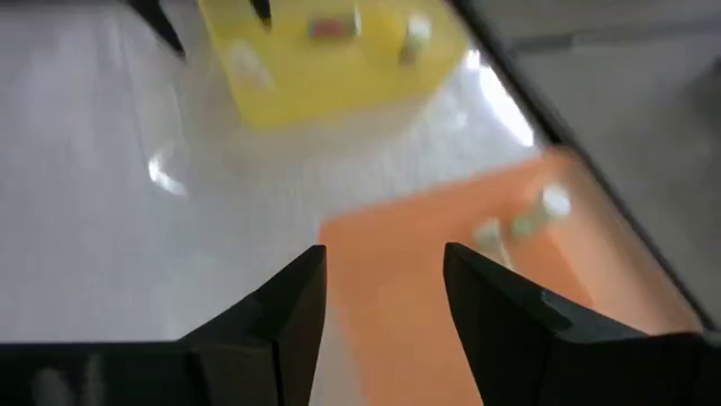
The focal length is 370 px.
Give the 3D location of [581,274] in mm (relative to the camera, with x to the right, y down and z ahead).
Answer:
(216, 71, 353)

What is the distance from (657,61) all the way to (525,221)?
8.216 feet

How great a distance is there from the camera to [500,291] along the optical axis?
7.4 centimetres

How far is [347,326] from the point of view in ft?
0.964

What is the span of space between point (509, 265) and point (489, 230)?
36 mm

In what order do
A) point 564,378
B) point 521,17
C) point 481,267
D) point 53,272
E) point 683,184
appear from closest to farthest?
point 564,378 < point 481,267 < point 53,272 < point 683,184 < point 521,17

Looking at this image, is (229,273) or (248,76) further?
(248,76)

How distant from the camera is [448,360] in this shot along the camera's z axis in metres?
0.294

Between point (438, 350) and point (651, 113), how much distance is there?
2203mm

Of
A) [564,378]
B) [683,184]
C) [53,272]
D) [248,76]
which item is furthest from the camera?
[683,184]

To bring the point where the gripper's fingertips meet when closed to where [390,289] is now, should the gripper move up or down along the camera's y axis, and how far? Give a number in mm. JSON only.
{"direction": "down", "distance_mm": 57}

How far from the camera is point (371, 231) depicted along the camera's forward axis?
0.310 m

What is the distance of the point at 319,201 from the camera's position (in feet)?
1.131

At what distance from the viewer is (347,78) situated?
353mm

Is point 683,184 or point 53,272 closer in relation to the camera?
point 53,272

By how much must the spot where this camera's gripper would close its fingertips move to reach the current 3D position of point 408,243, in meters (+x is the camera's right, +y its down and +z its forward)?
(0.035, 0.020, 0.230)

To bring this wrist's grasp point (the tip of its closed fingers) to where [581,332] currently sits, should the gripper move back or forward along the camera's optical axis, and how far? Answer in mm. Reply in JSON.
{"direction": "back", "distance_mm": 51}

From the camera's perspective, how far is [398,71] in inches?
14.75

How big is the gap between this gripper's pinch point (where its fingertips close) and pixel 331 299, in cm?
20.6

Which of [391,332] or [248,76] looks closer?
[391,332]

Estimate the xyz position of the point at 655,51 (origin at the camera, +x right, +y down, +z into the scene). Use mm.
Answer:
(1759, -890, 2161)

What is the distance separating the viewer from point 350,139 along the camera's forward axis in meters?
0.386

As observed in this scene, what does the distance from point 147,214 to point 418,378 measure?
258mm

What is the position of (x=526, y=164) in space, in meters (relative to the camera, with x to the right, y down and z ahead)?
(0.153, -0.034, 0.335)

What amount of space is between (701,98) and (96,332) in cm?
278.9

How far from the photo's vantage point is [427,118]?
0.419m

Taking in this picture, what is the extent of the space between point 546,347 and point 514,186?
0.327 metres
